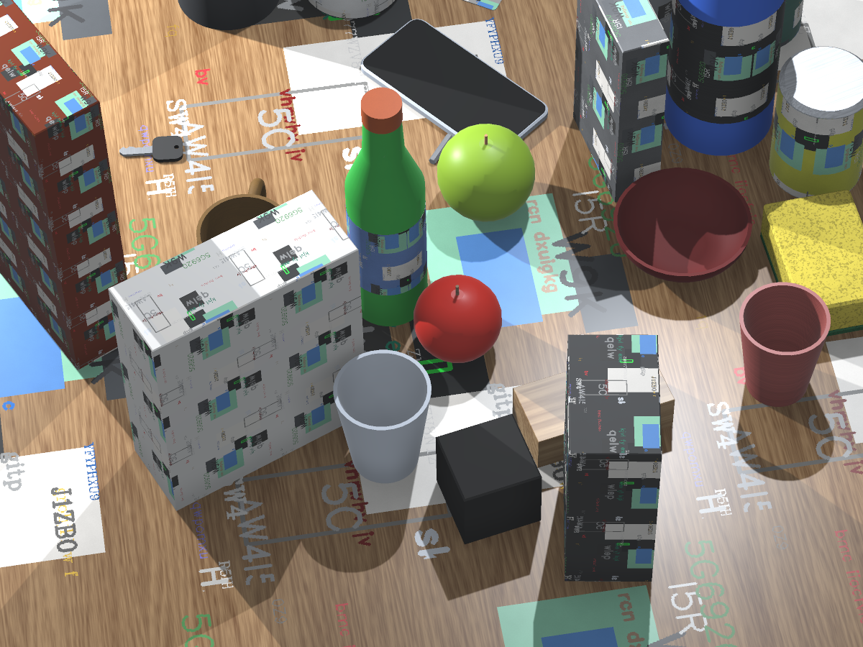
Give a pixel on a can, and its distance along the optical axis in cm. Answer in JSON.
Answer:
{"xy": [818, 122], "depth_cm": 236.3}

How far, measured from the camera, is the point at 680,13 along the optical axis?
2372mm

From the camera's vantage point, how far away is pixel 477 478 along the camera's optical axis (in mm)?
2221

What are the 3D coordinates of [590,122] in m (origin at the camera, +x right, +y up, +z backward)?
(0.127, 0.161, -2.452)

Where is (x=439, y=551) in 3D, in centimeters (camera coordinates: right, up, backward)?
(0.6, -16.8, -225.5)

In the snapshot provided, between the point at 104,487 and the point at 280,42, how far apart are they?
458mm

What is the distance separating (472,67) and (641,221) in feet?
0.687

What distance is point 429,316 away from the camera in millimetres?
2317

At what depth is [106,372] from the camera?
235.6 cm

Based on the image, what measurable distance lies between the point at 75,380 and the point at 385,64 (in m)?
0.390

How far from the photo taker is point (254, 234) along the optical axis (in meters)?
2.175

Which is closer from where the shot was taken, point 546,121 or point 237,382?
point 237,382

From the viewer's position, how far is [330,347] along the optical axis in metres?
2.236

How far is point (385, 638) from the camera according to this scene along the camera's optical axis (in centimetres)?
221.2

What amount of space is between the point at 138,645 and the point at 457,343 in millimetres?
333

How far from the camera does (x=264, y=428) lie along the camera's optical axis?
226.5cm

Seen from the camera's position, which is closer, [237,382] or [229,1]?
[237,382]
